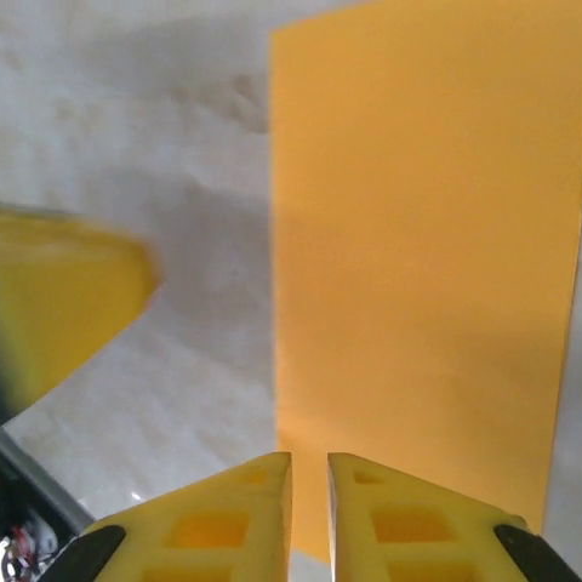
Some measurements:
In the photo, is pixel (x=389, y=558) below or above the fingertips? Below.
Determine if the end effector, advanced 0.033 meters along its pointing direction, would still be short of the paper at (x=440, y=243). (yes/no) yes
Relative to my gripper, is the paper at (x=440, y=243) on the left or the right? Right.
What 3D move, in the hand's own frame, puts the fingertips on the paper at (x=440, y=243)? 0.039 meters to the right; 0.025 meters up; 0.066 meters forward.
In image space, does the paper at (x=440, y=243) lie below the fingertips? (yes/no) No.
